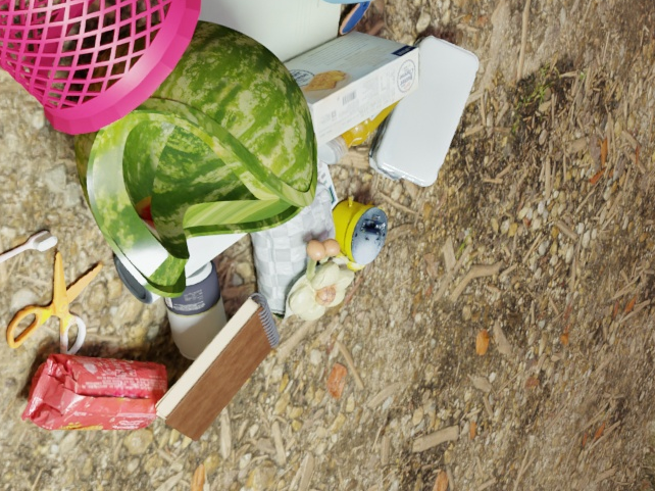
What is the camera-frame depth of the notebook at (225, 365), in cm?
108.2
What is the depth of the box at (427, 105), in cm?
134.7
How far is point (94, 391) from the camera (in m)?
0.943
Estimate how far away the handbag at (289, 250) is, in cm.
114.7
